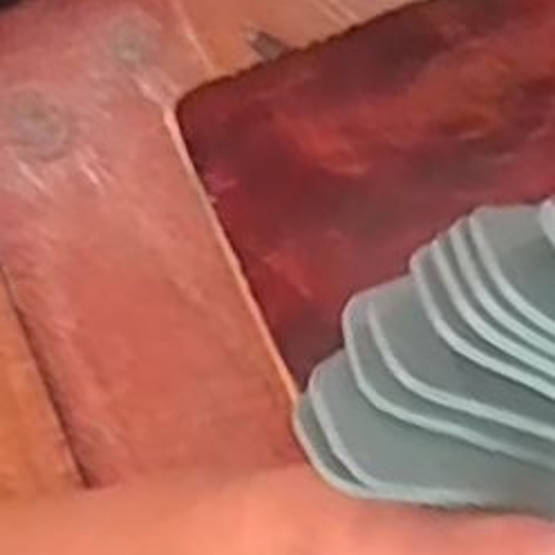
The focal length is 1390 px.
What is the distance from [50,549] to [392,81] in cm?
23.2

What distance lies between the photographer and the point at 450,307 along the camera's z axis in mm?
217

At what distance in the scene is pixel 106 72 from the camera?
28.43 inches

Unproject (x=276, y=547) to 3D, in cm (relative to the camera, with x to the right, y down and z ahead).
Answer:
(0.0, 5.2, 27.3)

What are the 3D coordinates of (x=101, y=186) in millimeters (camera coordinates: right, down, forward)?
(-87, -45, 682)

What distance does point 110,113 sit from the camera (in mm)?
720

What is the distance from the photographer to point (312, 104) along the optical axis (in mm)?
470

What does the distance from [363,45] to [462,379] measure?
0.273 metres

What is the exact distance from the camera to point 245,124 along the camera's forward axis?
465 mm

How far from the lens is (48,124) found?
699 millimetres

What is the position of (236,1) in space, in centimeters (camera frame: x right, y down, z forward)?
(-2.2, -14.8, 73.6)

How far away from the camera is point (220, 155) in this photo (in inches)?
18.21

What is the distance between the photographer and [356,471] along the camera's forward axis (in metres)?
0.221

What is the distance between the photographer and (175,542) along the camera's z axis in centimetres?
28.9

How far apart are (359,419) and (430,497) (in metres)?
0.017
